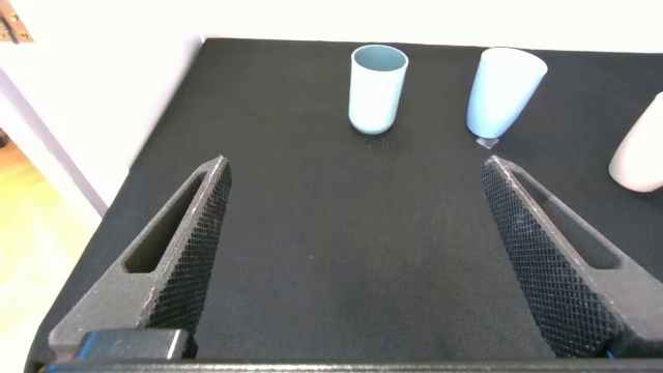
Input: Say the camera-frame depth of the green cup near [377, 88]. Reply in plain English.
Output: The green cup near [377, 88] sits 16.2 in from the camera.
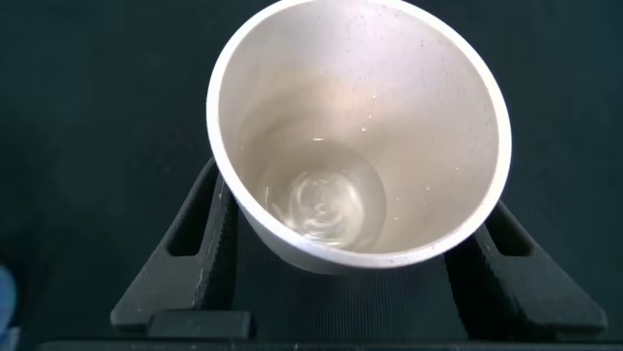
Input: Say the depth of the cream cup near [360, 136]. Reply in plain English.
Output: The cream cup near [360, 136] sits 5.3 in from the camera.
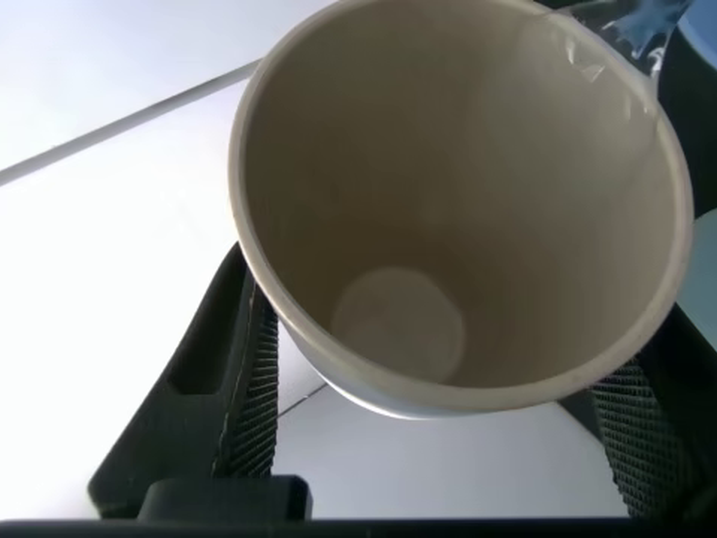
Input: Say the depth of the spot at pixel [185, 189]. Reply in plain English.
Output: The spot at pixel [185, 189] sits 13.7 in from the camera.
